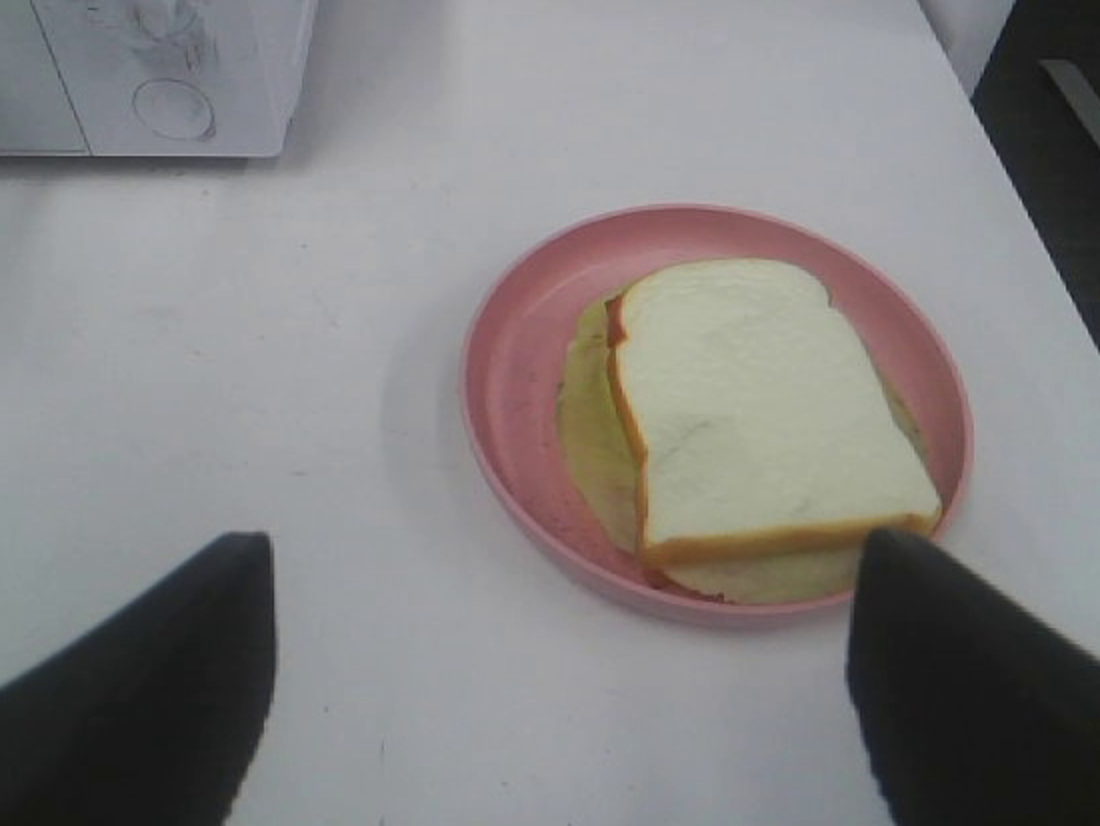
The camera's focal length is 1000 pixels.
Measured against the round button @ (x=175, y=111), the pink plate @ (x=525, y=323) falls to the right in the image.
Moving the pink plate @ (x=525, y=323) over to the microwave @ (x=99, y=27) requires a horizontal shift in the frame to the left.
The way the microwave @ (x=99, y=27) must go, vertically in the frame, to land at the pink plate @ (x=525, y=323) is down.
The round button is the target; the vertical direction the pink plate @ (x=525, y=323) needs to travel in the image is up.
